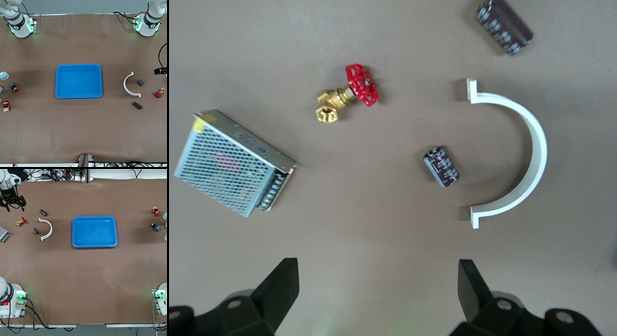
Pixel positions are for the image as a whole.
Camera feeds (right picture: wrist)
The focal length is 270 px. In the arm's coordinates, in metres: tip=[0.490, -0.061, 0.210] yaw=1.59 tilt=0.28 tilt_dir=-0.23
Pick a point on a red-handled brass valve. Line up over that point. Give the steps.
Red-handled brass valve: at (354, 91)
Where the gripper would land: (398, 158)
Error right in the picture ≈ -0.043 m
Error up in the picture ≈ 0.094 m
Picture right, in the arm's axes = (cos(yaw), sin(yaw)) = (cos(1.59), sin(1.59)) = (-0.019, 1.000)
Picture up, in the arm's axes = (-sin(yaw), cos(yaw)) = (-1.000, -0.019)
Move = error right × picture right + error up × picture up = -0.043 × (-0.019, 1.000) + 0.094 × (-1.000, -0.019) = (-0.093, -0.045) m
New position = tip + move = (0.490, -0.061) + (-0.093, -0.045) = (0.397, -0.106) m
Length of the move = √((-0.093)² + (-0.045)²) = 0.103 m
Lined up before moving (within 0.02 m)? 0.103 ≥ 0.02, so no
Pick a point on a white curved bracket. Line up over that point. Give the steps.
White curved bracket: at (541, 154)
Where the gripper would land: (398, 158)
Error right in the picture ≈ 0.176 m
Error up in the picture ≈ 0.015 m
Picture right, in the arm's axes = (cos(yaw), sin(yaw)) = (cos(1.59), sin(1.59)) = (-0.019, 1.000)
Picture up, in the arm's axes = (-sin(yaw), cos(yaw)) = (-1.000, -0.019)
Move = error right × picture right + error up × picture up = 0.176 × (-0.019, 1.000) + 0.015 × (-1.000, -0.019) = (-0.018, 0.176) m
New position = tip + move = (0.490, -0.061) + (-0.018, 0.176) = (0.472, 0.115) m
Length of the move = √((-0.018)² + 0.176²) = 0.177 m
Lined up before moving (within 0.02 m)? 0.177 ≥ 0.02, so no
